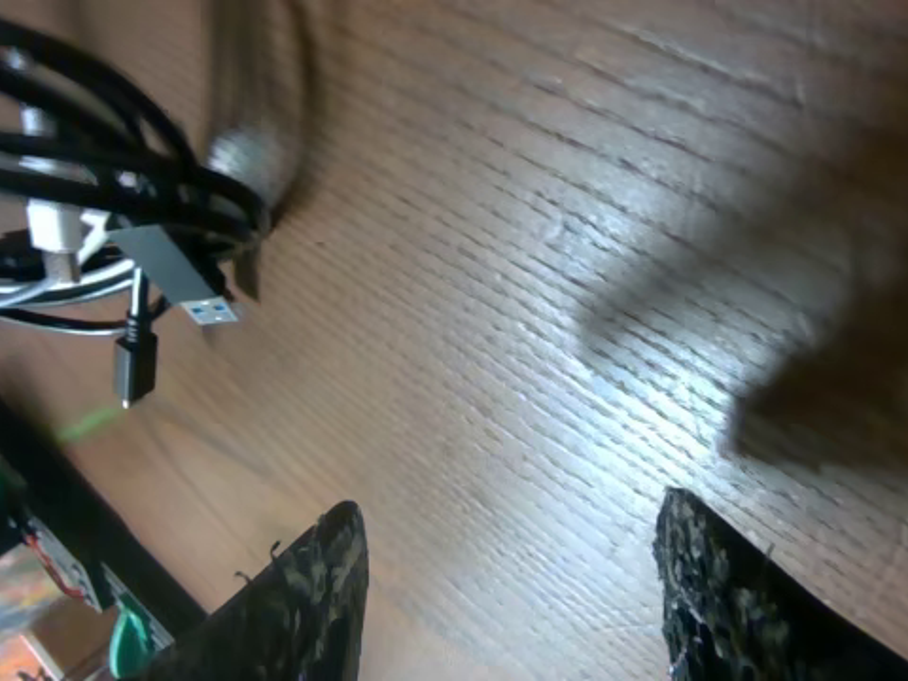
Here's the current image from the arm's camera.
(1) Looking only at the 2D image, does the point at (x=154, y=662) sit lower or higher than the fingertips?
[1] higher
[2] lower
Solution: 2
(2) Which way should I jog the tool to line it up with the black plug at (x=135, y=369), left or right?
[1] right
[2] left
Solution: 2
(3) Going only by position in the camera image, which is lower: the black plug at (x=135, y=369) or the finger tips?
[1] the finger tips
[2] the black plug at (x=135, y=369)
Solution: 1
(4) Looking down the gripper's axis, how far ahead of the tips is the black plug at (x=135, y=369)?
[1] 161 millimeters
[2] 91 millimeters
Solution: 2
